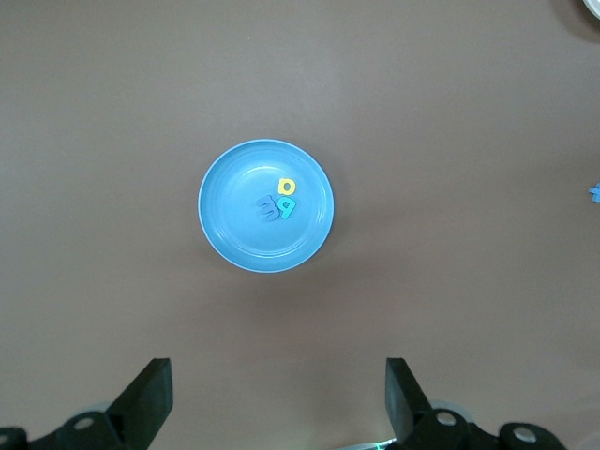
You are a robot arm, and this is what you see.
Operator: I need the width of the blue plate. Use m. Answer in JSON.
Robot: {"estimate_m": 0.195}
